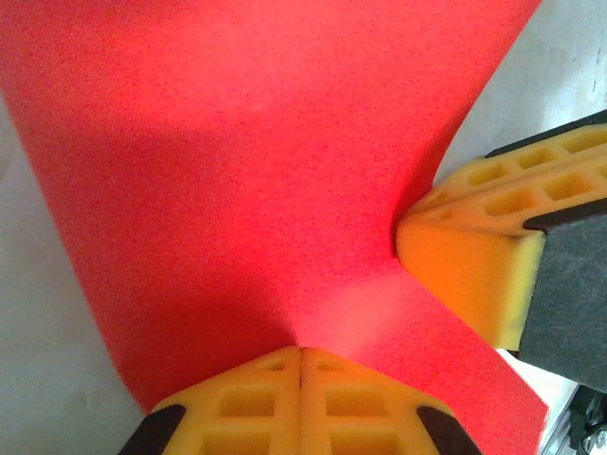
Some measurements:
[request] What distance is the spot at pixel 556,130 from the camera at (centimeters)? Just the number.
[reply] 10.7
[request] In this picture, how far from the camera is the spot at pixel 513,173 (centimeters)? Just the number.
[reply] 9.8
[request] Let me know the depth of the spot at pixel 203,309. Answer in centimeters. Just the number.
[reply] 7.5
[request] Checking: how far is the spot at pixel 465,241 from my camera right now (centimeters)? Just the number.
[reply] 8.6
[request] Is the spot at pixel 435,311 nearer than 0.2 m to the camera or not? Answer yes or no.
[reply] Yes
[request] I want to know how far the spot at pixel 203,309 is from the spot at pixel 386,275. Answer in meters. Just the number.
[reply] 0.058
